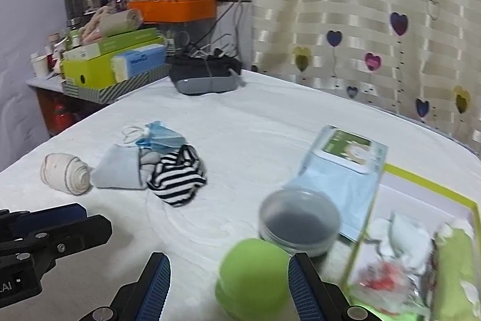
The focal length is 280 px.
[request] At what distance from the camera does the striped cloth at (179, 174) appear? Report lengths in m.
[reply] 0.316 metres
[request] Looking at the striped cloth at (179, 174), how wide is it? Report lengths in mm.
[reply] 68 millimetres
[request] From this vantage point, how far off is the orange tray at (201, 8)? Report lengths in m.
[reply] 0.771 metres
